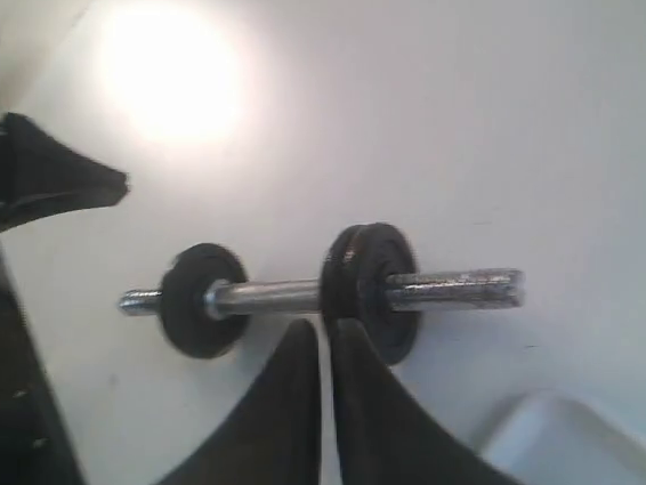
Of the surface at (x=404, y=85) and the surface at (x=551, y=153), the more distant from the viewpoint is the surface at (x=404, y=85).
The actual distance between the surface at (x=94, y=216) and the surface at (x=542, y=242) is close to 53 centimetres.
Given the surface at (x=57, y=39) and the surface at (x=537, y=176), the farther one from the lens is the surface at (x=57, y=39).
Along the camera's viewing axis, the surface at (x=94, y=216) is 69 centimetres out.
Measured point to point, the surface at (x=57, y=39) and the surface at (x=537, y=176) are 96 centimetres apart.
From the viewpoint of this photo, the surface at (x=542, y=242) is 38 centimetres away.
